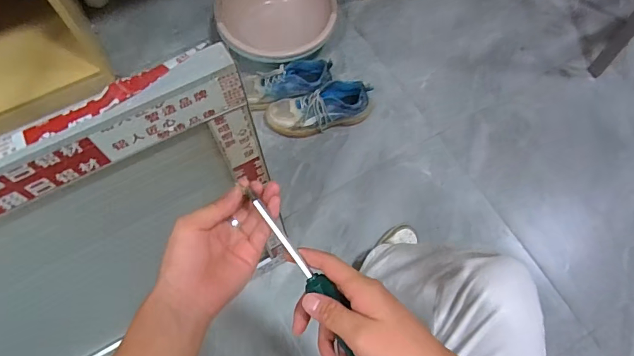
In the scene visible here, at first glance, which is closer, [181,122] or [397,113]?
[181,122]

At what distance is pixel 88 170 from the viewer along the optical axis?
0.425m

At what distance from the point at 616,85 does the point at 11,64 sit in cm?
162.8

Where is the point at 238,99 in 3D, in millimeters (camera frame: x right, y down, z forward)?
(-85, -85, 457)

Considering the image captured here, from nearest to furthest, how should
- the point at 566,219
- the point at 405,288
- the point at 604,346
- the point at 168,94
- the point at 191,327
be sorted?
1. the point at 191,327
2. the point at 168,94
3. the point at 405,288
4. the point at 604,346
5. the point at 566,219

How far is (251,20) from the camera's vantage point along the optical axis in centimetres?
117.0

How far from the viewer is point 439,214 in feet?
3.487

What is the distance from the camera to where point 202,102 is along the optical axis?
0.435 meters

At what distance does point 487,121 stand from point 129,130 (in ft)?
3.224

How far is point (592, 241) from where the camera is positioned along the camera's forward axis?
40.22 inches

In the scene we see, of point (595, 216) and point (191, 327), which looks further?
point (595, 216)

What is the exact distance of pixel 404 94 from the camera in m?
1.180

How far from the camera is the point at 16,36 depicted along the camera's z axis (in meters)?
1.100

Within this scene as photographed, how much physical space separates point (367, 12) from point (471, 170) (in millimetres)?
571

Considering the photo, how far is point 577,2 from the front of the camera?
1.309m

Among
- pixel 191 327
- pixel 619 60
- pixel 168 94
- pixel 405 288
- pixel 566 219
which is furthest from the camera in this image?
pixel 619 60

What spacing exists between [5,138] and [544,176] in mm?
1122

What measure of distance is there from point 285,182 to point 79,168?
698mm

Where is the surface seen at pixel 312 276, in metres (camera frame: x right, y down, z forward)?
(-0.004, 0.086, 0.373)

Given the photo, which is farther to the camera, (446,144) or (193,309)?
(446,144)

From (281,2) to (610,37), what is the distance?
912 millimetres

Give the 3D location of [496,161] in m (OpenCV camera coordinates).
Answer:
(0.468, -0.044, 1.109)

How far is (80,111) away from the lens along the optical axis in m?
0.391
